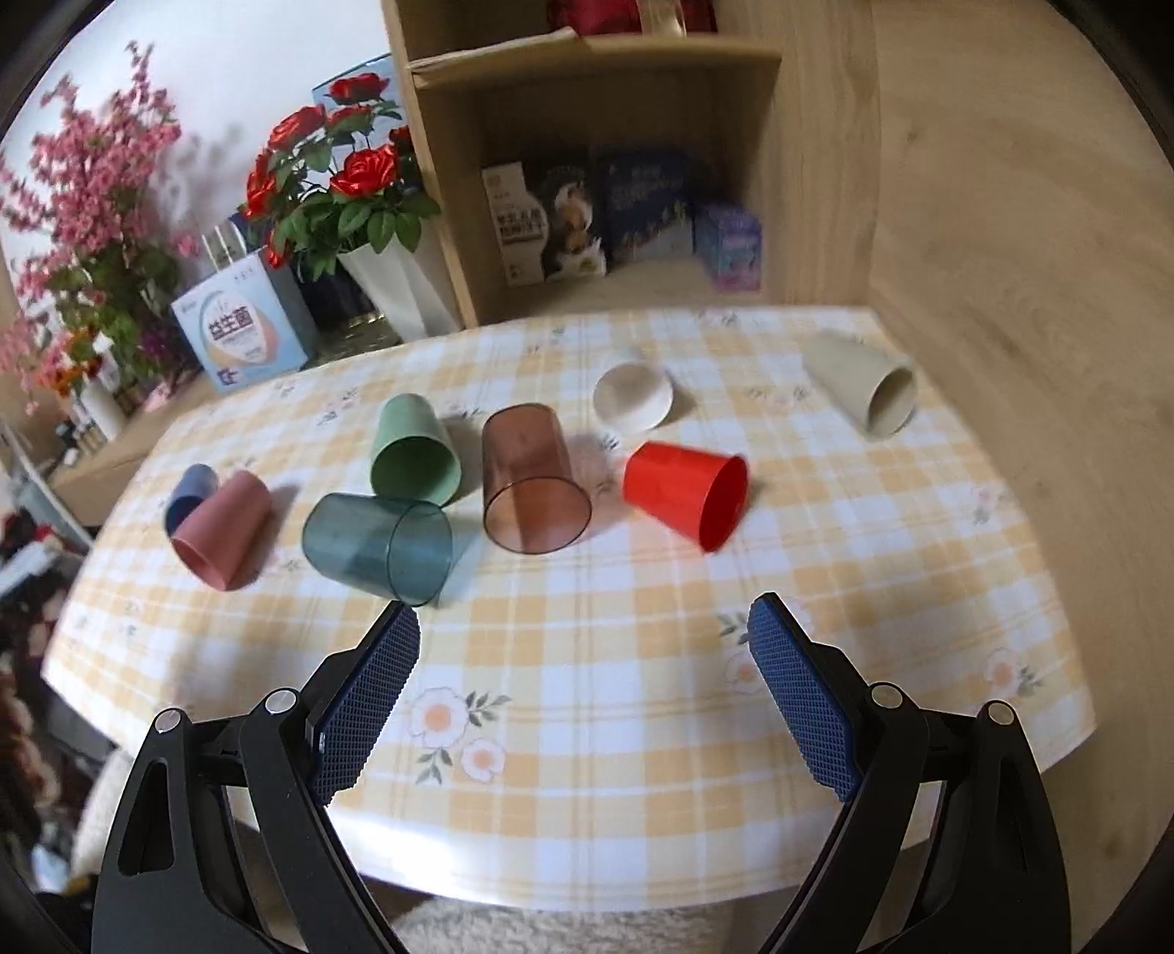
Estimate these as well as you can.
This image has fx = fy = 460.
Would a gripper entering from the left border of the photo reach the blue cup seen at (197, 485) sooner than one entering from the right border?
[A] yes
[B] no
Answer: [A] yes
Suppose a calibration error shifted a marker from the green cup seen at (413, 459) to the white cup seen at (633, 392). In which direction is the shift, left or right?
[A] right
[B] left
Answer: [A] right
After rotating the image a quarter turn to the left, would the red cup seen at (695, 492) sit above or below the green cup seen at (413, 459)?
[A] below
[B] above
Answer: [B] above
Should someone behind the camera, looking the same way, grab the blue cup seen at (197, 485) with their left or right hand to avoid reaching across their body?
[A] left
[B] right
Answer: [A] left
